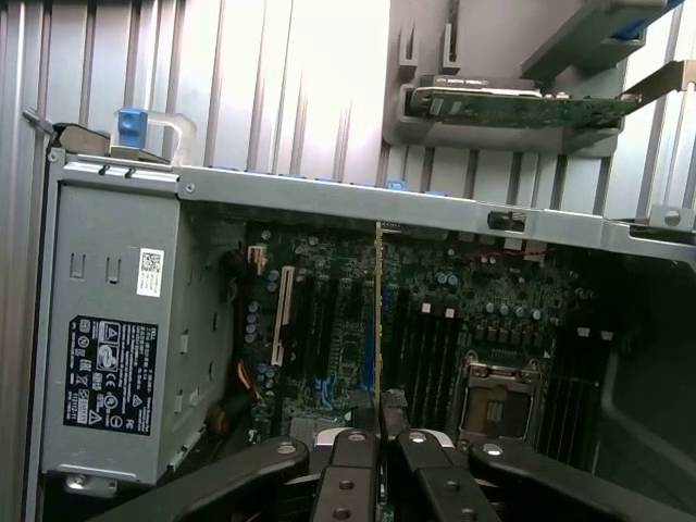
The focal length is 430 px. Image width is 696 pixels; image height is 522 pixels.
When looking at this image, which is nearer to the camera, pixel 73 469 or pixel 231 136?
pixel 73 469

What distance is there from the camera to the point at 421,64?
369 millimetres

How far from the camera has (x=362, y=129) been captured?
0.379 m

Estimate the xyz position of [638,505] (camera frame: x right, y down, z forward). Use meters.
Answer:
(0.053, 0.044, 0.077)

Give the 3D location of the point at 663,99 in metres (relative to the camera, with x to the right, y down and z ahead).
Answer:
(0.283, -0.149, 0.377)

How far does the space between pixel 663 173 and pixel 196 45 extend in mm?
435

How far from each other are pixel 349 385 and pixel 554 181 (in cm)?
26.0

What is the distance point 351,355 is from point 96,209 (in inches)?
9.20

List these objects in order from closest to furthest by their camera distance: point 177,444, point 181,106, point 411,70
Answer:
point 177,444, point 411,70, point 181,106

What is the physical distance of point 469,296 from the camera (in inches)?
14.68

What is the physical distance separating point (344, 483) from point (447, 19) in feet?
1.285

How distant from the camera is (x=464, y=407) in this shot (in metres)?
0.378

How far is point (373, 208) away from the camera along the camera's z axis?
0.222 m

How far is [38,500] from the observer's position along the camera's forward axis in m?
0.242

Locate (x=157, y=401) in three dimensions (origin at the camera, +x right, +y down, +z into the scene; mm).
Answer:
(-106, 76, 239)

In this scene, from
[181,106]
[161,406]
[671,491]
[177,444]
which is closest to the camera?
[161,406]

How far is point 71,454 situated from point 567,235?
11.76 inches

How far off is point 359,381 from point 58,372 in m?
0.230

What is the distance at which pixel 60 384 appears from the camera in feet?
0.779

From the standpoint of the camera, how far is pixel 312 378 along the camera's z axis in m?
0.383

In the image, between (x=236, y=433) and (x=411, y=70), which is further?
(x=411, y=70)

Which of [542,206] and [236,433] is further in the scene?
[542,206]

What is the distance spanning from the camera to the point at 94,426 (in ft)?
0.786
